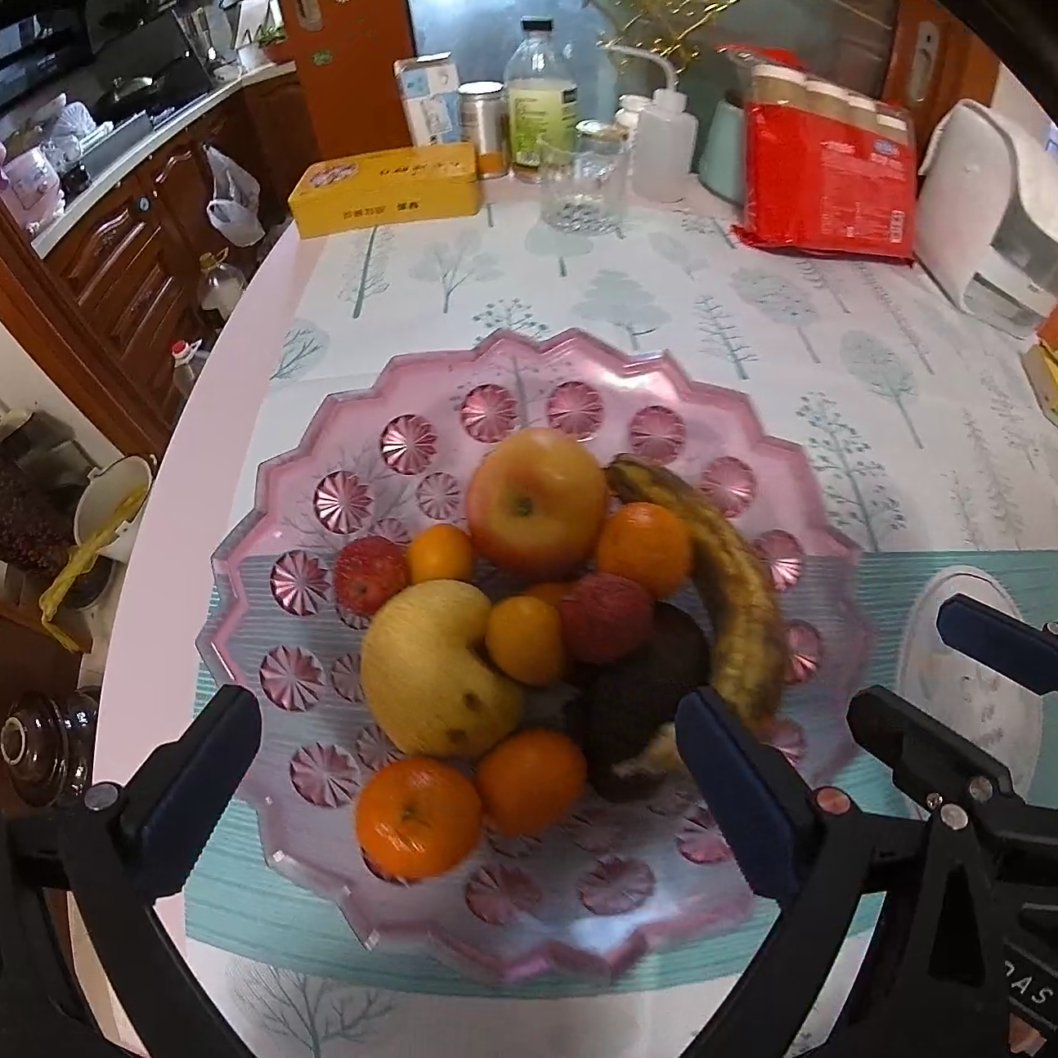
For the pink plate at pixel [617, 882] to get to the yellow box at pixel [404, 185], it must be dragged across the image to the left.
the depth move for the yellow box at pixel [404, 185] to reach the pink plate at pixel [617, 882], relative to the camera, is closer
Judged by distance to the camera, the yellow box at pixel [404, 185] versus the dark red fruit at pixel [372, 568] is farther.
